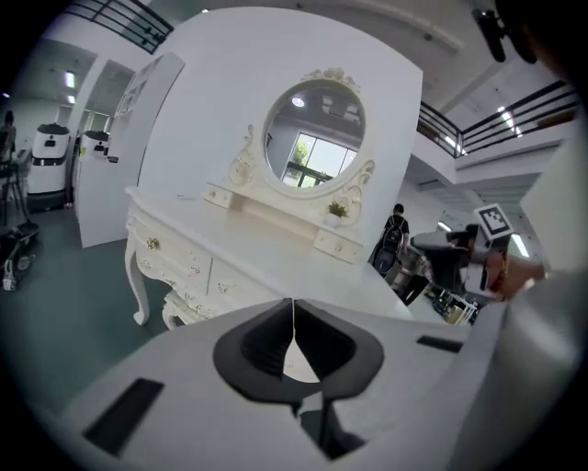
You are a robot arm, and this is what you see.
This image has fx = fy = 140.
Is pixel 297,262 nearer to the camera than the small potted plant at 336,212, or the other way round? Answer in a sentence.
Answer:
Pretty sure it's pixel 297,262.
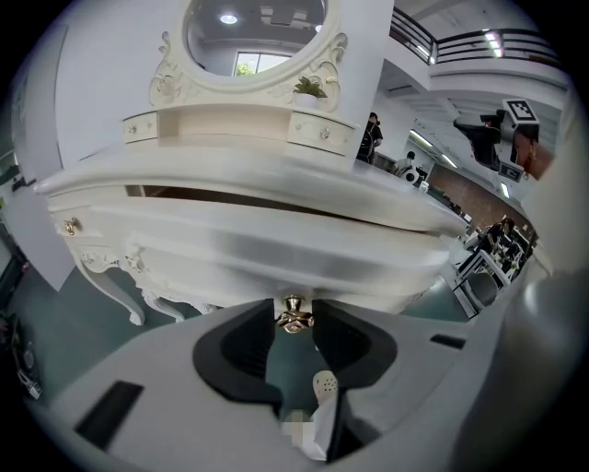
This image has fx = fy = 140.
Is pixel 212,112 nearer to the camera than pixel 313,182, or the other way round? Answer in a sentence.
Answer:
Pretty sure it's pixel 313,182.
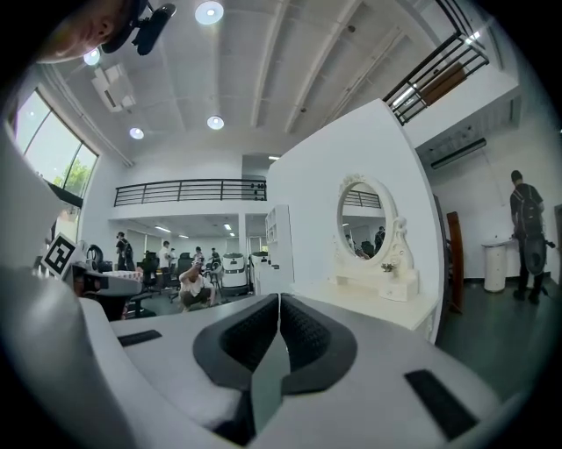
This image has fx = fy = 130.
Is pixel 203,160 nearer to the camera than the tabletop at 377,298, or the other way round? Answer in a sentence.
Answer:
Pretty sure it's the tabletop at 377,298.
